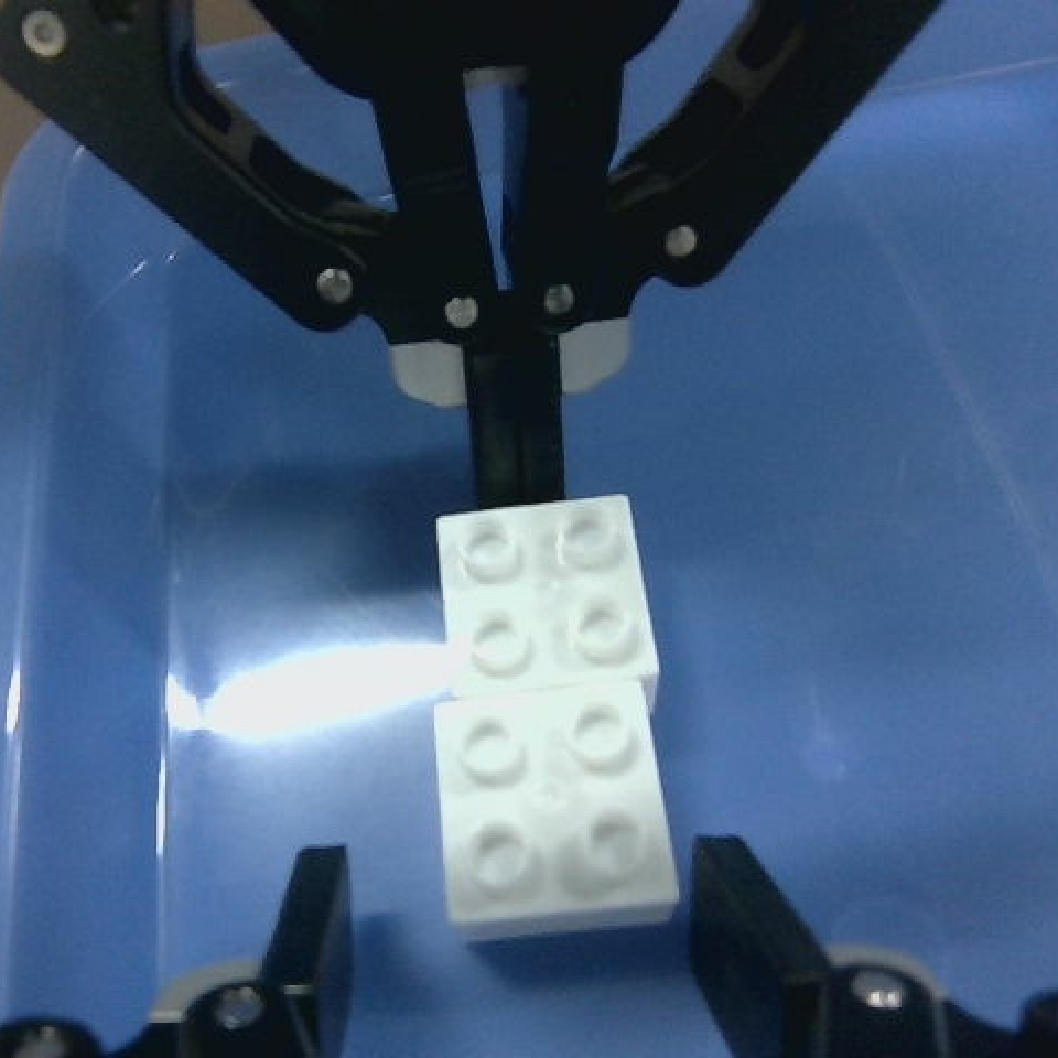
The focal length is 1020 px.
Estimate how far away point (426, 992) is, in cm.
15.4
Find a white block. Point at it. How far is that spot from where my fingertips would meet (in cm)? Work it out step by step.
Where the fingertips would meet: pixel (525, 904), depth: about 16.0 cm
White block: pixel (558, 847), depth: about 14.3 cm
Forward = object depth - fingertip depth = 14.3 - 16.0 = -1.7 cm
Right of the fingertips: about 0.4 cm
Down from the fingertips: about -1.4 cm
Straight-line distance = sqrt(forward^2 + right^2 + down^2) = sqrt((-1.7)^2 + 0.4^2 + (-1.4)^2) = 2.2 cm
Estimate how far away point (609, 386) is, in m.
0.202
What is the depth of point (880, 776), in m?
0.160
